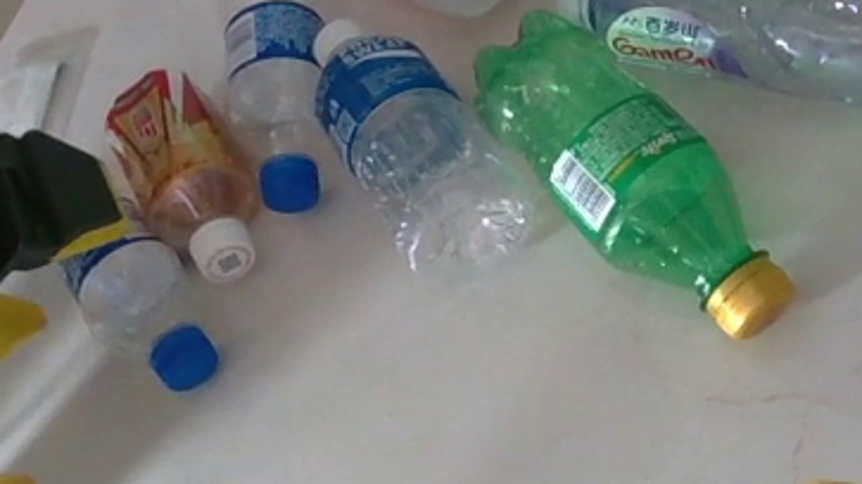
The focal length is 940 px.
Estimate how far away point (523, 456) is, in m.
0.378
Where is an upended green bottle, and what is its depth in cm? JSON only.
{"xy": [628, 167], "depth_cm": 35.0}
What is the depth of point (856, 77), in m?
0.349
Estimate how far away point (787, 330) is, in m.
0.350
